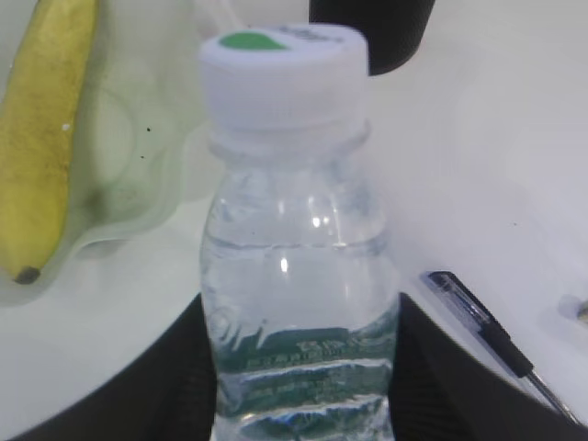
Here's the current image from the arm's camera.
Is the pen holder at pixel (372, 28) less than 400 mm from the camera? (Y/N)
Y
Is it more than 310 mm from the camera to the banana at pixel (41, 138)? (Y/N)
N
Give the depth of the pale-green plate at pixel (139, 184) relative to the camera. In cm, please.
approx. 28 cm
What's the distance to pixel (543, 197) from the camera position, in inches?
approx. 11 in
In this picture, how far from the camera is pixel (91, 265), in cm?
approx. 27 cm
